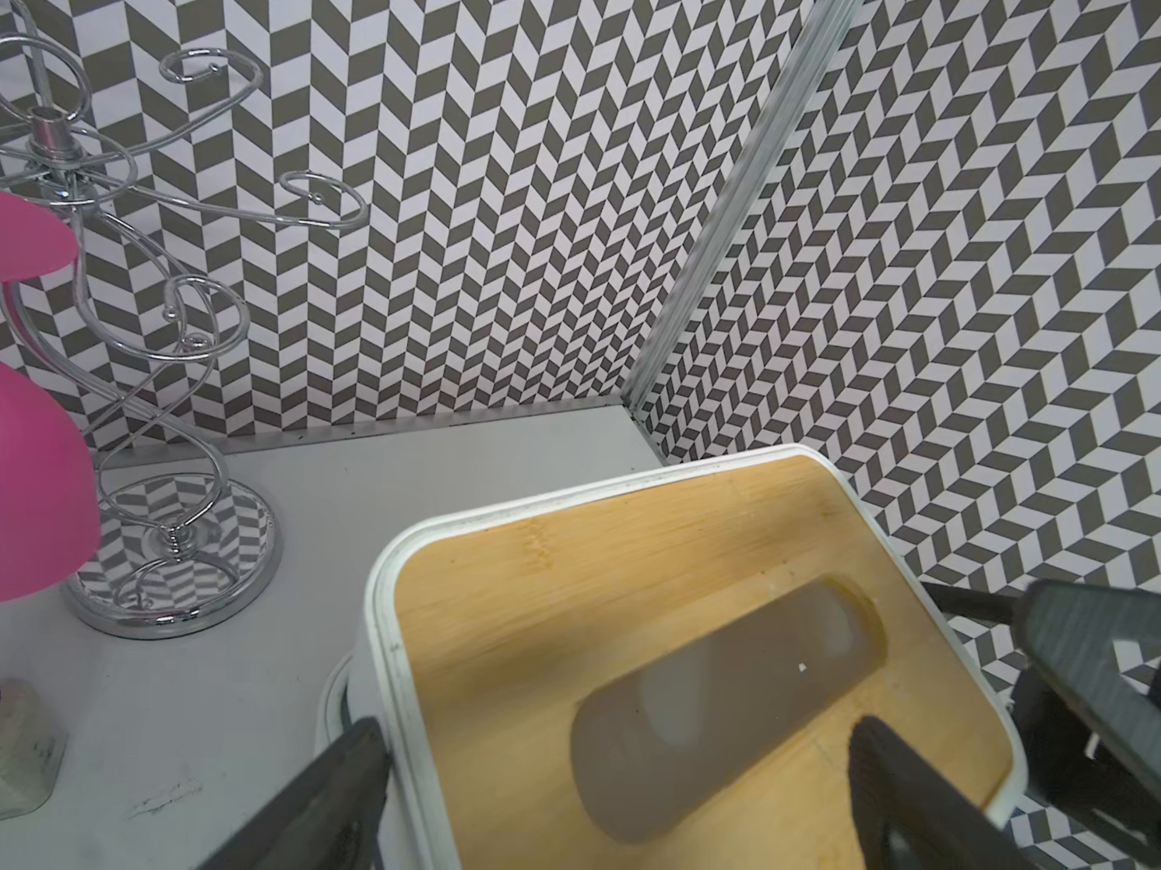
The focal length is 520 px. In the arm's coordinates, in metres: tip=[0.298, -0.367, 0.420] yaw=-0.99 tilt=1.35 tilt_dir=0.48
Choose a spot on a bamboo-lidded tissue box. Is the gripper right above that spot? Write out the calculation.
Bamboo-lidded tissue box: pixel (630, 650)
Where the gripper would land: (536, 775)
Gap right in the picture ≈ 0.021 m
Gap up in the picture ≈ 0.028 m
Picture right, in the arm's axes = (cos(yaw), sin(yaw)) = (cos(-0.99), sin(-0.99)) = (0.549, -0.836)
Picture up, in the arm's axes = (-sin(yaw), cos(yaw)) = (0.836, 0.549)
Move = gap right * picture right + gap up * picture up = 0.021 * (0.549, -0.836) + 0.028 * (0.836, 0.549) = (0.035, -0.002) m
Target = tip + move = (0.298, -0.367) + (0.035, -0.002) = (0.333, -0.369) m
Distance to move = sqrt(0.035^2 + (-0.002)^2) = 0.035 m
Lined up (within 0.02 m)? 0.035 >= 0.02, so no
